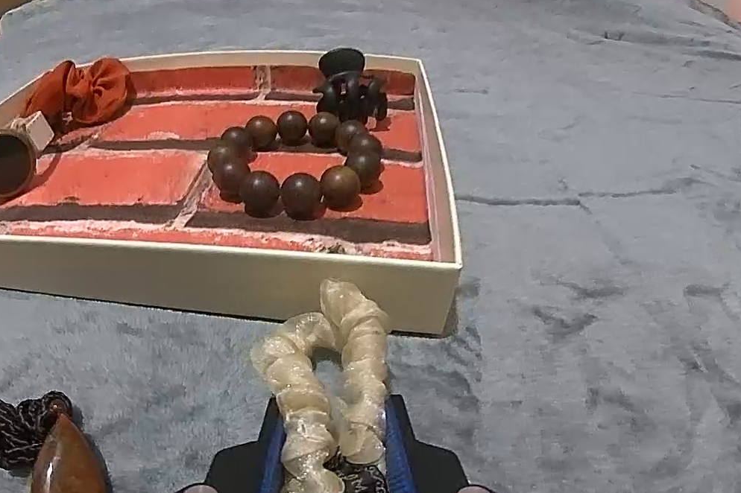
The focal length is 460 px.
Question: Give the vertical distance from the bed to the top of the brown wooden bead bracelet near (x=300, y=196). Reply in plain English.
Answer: The top of the brown wooden bead bracelet near (x=300, y=196) is 1.7cm above the bed.

